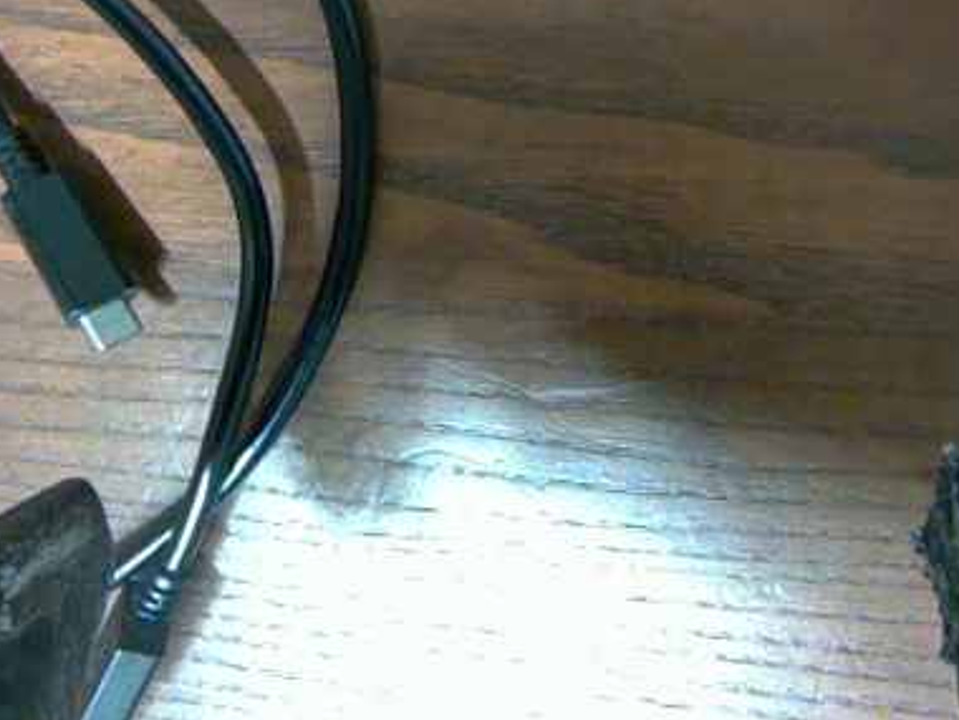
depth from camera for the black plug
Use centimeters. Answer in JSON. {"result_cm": 12.2}
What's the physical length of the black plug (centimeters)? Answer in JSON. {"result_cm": 3.5}
